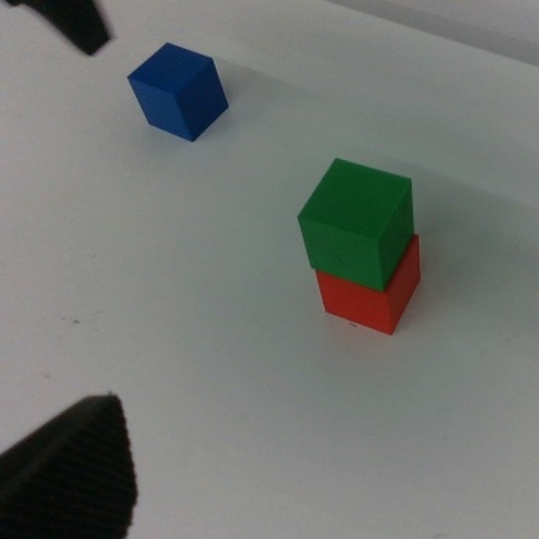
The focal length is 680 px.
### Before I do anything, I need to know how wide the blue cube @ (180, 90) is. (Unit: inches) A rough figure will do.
3 in

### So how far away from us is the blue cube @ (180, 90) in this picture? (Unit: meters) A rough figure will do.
0.53 m

